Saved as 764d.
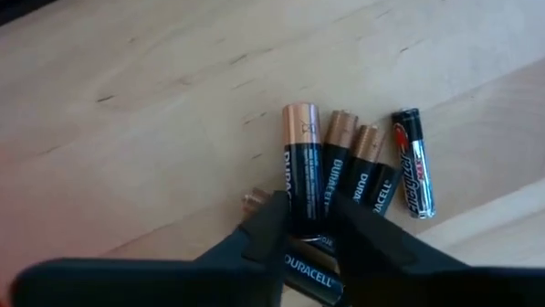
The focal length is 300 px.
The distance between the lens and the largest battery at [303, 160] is 10cm.
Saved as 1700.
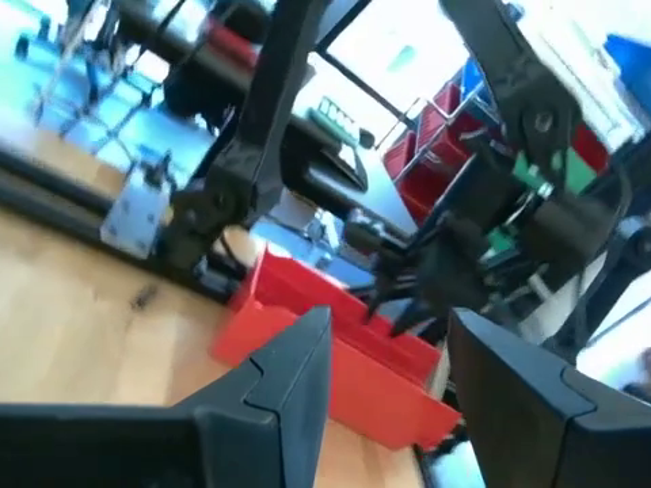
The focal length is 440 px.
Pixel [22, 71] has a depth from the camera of 205cm.
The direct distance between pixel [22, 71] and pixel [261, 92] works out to 219cm.
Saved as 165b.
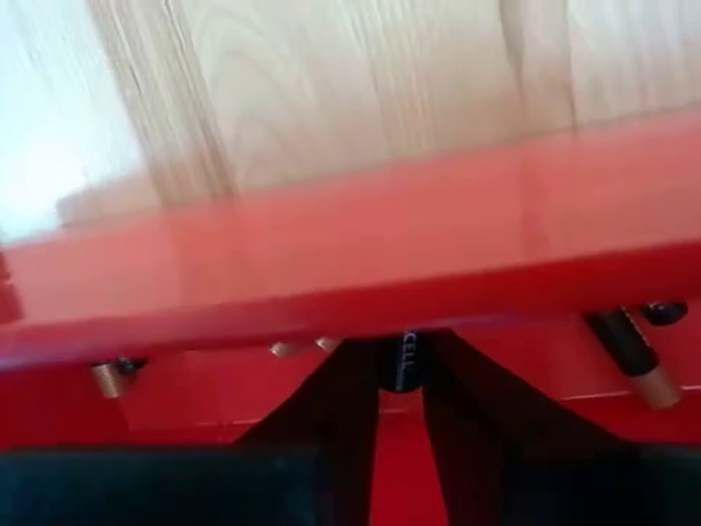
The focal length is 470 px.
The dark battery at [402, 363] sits 10cm from the camera.
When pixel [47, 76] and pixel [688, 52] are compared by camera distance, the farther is pixel [47, 76].
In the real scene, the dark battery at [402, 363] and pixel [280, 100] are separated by 7cm, point to point.
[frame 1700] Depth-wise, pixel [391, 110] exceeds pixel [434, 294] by 250cm.
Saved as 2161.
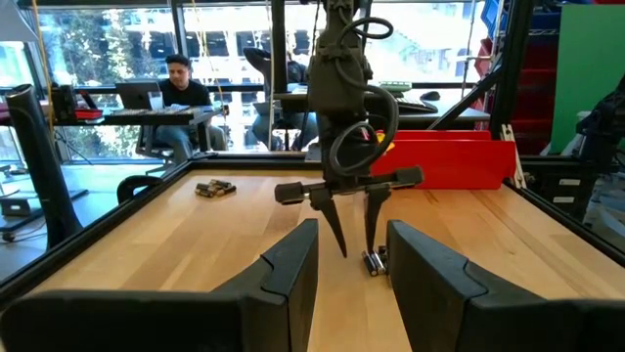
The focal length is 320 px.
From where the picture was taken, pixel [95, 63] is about 334cm away.
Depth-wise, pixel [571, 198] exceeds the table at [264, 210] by 17cm.
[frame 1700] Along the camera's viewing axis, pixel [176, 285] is 50cm out.
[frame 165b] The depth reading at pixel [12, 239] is 15cm.
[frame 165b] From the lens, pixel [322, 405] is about 7cm away.
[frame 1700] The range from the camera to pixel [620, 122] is 243cm.
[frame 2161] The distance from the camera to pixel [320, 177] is 70cm.
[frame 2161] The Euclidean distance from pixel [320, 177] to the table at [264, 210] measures 19cm.
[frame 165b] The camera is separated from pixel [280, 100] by 12cm.
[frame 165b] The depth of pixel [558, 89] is 11cm.
